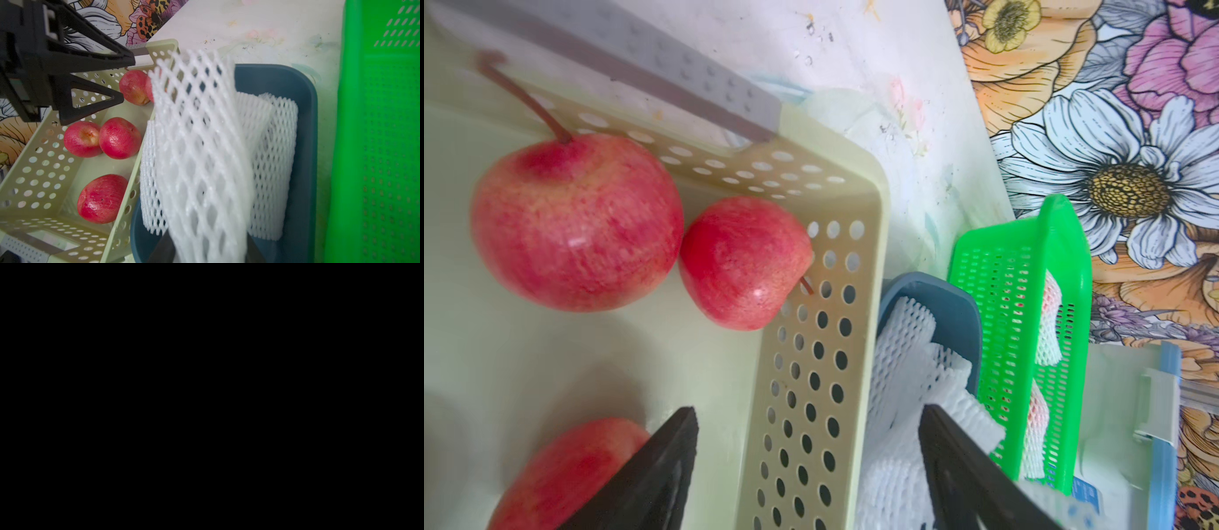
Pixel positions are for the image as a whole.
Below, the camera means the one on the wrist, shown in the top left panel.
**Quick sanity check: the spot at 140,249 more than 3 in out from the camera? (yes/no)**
yes

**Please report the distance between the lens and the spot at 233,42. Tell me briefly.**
12.9 in or so.

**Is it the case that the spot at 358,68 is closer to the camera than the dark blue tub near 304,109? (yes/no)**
yes

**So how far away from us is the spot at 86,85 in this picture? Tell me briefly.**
Close to 7.9 in.

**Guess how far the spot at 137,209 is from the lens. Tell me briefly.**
About 6.2 in from the camera.

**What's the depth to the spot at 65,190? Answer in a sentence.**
I'd estimate 10.5 in.

